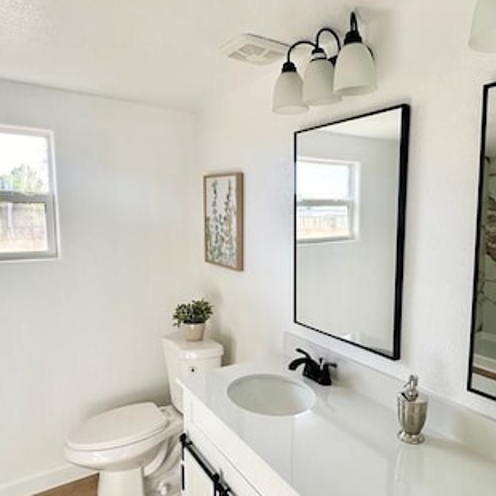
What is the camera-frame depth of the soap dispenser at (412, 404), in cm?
117.3
